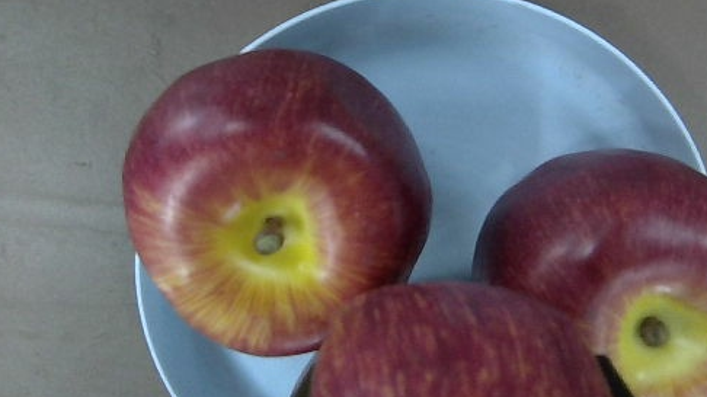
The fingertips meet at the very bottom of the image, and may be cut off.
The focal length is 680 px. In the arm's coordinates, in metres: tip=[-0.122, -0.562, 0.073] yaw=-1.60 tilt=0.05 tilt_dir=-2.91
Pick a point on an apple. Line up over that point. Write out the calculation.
Apple: pixel (461, 396)
Going straight down, the gripper lands at: (439, 287)
Offset right in the picture ≈ -0.003 m
Offset up in the picture ≈ 0.025 m (as if seen from straight overhead; perspective puts the point's pixel below the landing spot)
Picture right, in the arm's axes = (cos(yaw), sin(yaw)) = (cos(-1.60), sin(-1.60)) = (-0.029, -1.000)
Picture up, in the arm's axes = (-sin(yaw), cos(yaw)) = (1.000, -0.029)
Move = offset right × picture right + offset up × picture up = -0.003 × (-0.029, -1.000) + 0.025 × (1.000, -0.029) = (0.025, 0.002) m
Target = tip + move = (-0.122, -0.562) + (0.025, 0.002) = (-0.097, -0.560) m
Distance to move = √(0.025² + 0.002²) = 0.025 m
Lined up to begin with (within 0.02 m)? 0.025 ≥ 0.02, so no
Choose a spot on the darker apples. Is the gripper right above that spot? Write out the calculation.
Darker apples: pixel (275, 198)
Going straight down, the gripper lands at: (439, 287)
Offset right in the picture ≈ -0.040 m
Offset up in the picture ≈ 0.048 m
Picture right, in the arm's axes = (cos(yaw), sin(yaw)) = (cos(-1.60), sin(-1.60)) = (-0.029, -1.000)
Picture up, in the arm's axes = (-sin(yaw), cos(yaw)) = (1.000, -0.029)
Move = offset right × picture right + offset up × picture up = -0.040 × (-0.029, -1.000) + 0.048 × (1.000, -0.029) = (0.049, 0.039) m
Target = tip + move = (-0.122, -0.562) + (0.049, 0.039) = (-0.073, -0.523) m
Distance to move = √(0.049² + 0.039²) = 0.063 m
Lined up (within 0.02 m)? 0.063 ≥ 0.02, so no
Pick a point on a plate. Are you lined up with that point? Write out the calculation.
Plate: pixel (520, 90)
Going straight down, the gripper lands at: (439, 287)
Offset right in the picture ≈ 0.026 m
Offset up in the picture ≈ 0.067 m
Picture right, in the arm's axes = (cos(yaw), sin(yaw)) = (cos(-1.60), sin(-1.60)) = (-0.029, -1.000)
Picture up, in the arm's axes = (-sin(yaw), cos(yaw)) = (1.000, -0.029)
Move = offset right × picture right + offset up × picture up = 0.026 × (-0.029, -1.000) + 0.067 × (1.000, -0.029) = (0.066, -0.028) m
Target = tip + move = (-0.122, -0.562) + (0.066, -0.028) = (-0.056, -0.590) m
Distance to move = √(0.066² + (-0.028)²) = 0.072 m
Lined up (within 0.02 m)? 0.072 ≥ 0.02, so no
